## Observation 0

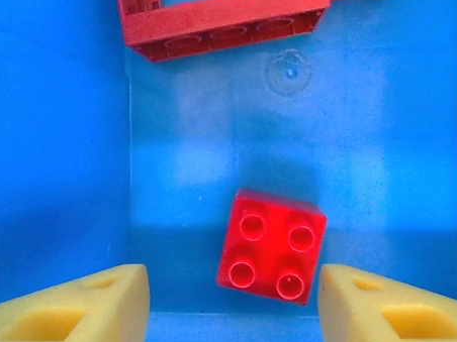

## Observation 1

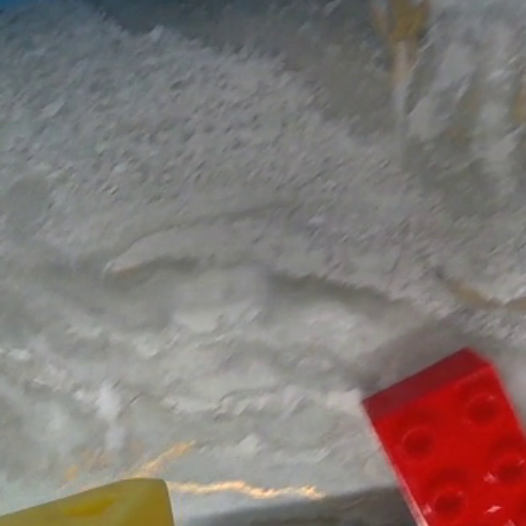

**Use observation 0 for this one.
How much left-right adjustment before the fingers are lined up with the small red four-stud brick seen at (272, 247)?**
Right by 13 mm.

